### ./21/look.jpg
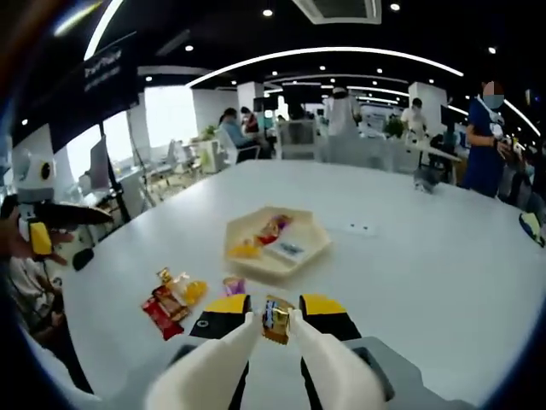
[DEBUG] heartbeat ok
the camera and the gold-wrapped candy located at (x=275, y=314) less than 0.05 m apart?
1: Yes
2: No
2

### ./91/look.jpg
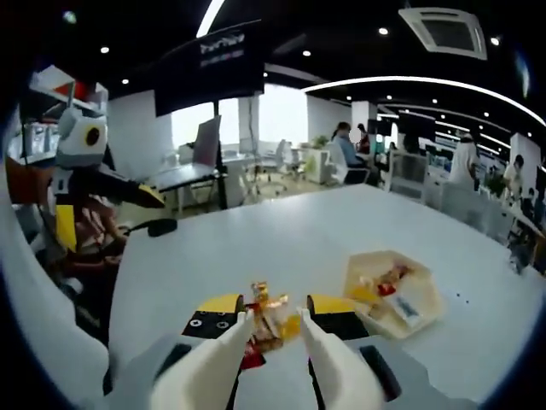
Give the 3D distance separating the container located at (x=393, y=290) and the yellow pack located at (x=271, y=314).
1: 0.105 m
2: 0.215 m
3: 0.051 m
2

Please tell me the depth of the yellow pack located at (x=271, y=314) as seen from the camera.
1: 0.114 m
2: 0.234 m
2

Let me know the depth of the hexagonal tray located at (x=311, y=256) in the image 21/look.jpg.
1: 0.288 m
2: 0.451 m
1

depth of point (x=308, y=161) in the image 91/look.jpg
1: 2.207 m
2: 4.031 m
2

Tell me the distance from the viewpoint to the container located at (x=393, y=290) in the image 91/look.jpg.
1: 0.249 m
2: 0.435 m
1

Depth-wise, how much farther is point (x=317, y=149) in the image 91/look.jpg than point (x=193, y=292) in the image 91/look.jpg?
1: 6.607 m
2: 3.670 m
2

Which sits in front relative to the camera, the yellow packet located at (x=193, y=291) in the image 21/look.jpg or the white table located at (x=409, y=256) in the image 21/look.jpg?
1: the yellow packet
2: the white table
1

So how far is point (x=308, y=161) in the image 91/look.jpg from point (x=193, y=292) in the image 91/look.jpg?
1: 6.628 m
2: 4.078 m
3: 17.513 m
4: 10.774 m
2

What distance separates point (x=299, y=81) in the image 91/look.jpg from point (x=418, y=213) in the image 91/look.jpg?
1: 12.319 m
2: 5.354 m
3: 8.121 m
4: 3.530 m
2

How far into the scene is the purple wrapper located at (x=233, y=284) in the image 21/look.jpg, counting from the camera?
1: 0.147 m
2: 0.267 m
2

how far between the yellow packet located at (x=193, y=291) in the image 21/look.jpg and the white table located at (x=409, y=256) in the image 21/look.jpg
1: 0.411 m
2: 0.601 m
1

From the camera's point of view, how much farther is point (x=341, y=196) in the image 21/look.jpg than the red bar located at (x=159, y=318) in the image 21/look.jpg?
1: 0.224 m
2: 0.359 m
2

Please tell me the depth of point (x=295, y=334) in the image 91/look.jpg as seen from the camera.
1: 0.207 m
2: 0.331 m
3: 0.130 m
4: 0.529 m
1

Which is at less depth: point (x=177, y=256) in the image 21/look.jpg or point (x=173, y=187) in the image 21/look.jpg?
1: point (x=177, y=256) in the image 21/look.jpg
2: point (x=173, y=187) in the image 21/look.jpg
1

